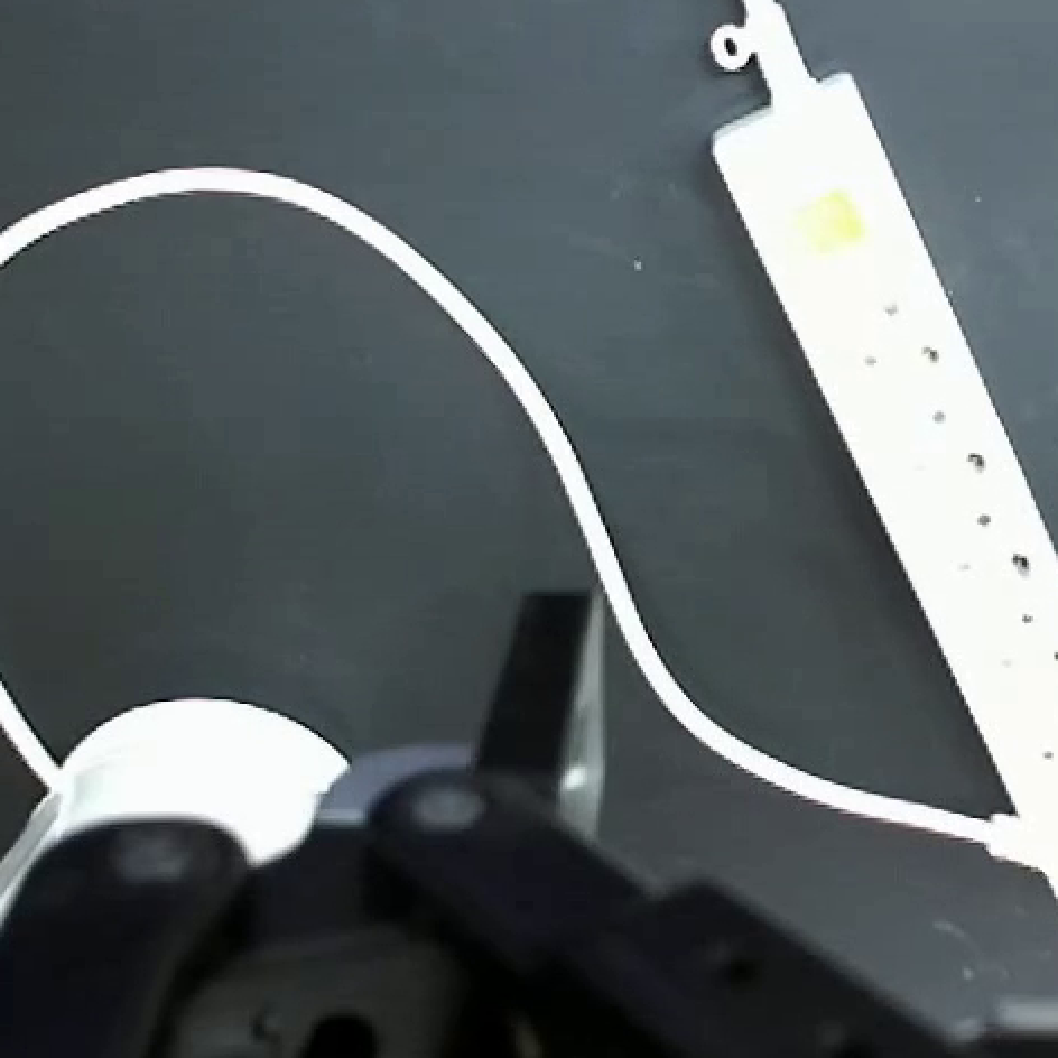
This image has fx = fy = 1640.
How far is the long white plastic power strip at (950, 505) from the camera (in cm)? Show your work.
True size: about 5.1 cm
Opposite edges: (887, 534), (1021, 475)
Size in pixels = sqrt((1021 - 887)^2 + (534 - 475)^2) = 146 px
Depth = focal length * true size / size in pixels = 1640 * 5.1 / 146 = 57.3 cm
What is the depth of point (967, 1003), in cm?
67.9
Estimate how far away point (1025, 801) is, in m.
0.629
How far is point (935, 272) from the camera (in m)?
0.577
